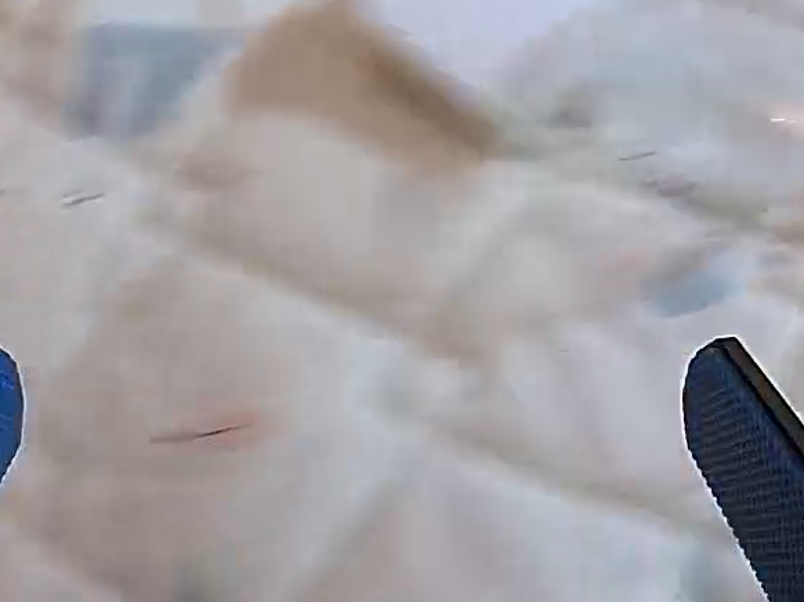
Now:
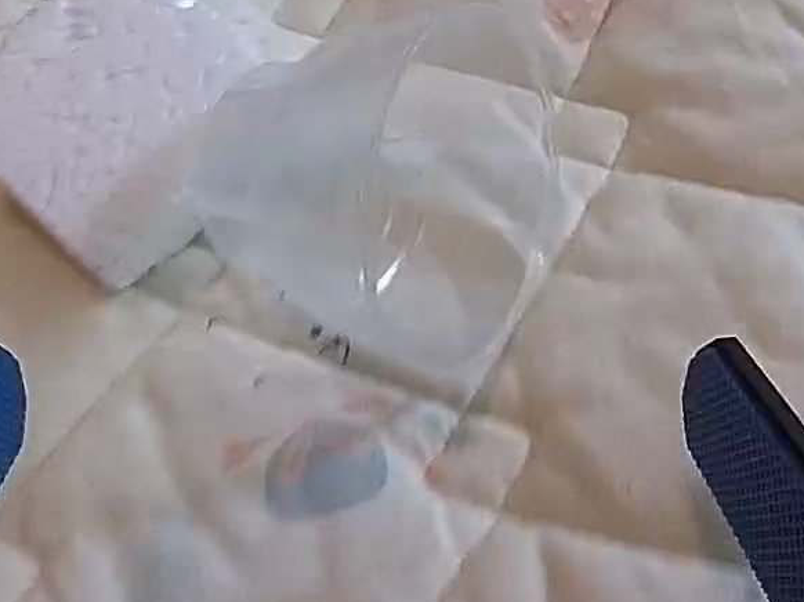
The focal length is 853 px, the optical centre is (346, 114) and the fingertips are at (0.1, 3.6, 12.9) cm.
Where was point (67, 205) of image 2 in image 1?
[477, 73]
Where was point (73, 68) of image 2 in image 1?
out of view
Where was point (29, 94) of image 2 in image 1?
out of view
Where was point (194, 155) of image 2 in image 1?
[577, 40]
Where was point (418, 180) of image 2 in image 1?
[718, 78]
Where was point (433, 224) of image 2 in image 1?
[739, 107]
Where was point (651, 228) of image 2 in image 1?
out of view
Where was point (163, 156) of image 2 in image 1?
[553, 39]
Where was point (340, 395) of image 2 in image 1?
[686, 227]
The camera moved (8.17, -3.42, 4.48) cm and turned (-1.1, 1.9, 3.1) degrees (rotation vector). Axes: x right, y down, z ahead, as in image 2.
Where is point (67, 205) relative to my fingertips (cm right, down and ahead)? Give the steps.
Match in image 1: (477, 73)
Lens distortion: small
With the camera's turn undone = (477, 73) rotated by (1.1, -1.9, -3.1) degrees = (445, 51)
Disparity in x = 445 - 67 = 378 px
Pixels from centre = 445 - 346 = 99 px
Depth = (focal length * move right - pixels from centre * move ahead) / disparity = (853 * 8.17 - 99 * 4.48) / 378 = (6969.01 - 443.52) / 378 = 6525.49 / 378 = 17.3 cm
Right of the camera: about -5.9 cm
Down from the camera: about 1.9 cm
Offset = (right, down, depth) - fingertips = (-5.9, 1.9, 17.3) - (0.1, 3.6, 12.9) = (-6.0, -1.7, 4.4) cm
Between the fingers? no
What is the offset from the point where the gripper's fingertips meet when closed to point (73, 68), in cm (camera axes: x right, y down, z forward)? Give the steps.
Match in image 1: out of view, so can't triangulate
Estimated depth: about 18.0 cm
Right of the camera: about -6.0 cm
Down from the camera: about -1.0 cm
Offset = (right, down, depth) - fingertips = (-6.0, -1.0, 18.0) - (0.1, 3.6, 12.9) = (-6.1, -4.6, 5.1) cm
Between the fingers? no
